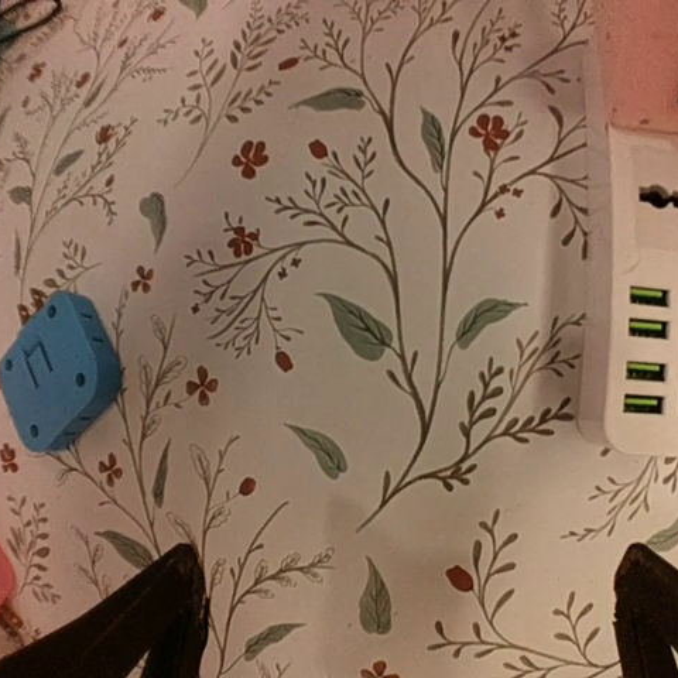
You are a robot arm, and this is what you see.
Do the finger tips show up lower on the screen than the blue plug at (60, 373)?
Yes.
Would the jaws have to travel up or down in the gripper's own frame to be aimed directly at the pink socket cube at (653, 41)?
To aim directly at the pink socket cube at (653, 41), the end effector must shift, in its own frame, up.
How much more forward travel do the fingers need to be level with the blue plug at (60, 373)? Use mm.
Along where the gripper points, the separation between its tips and the blue plug at (60, 373) is 81 millimeters.
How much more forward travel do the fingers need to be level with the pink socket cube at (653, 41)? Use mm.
Along where the gripper points, the separation between its tips and the pink socket cube at (653, 41) is 51 millimeters.
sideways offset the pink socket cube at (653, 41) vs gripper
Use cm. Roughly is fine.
The lateral offset of the pink socket cube at (653, 41) from the gripper fingertips is 6 centimeters right.
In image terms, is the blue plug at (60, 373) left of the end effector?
Yes
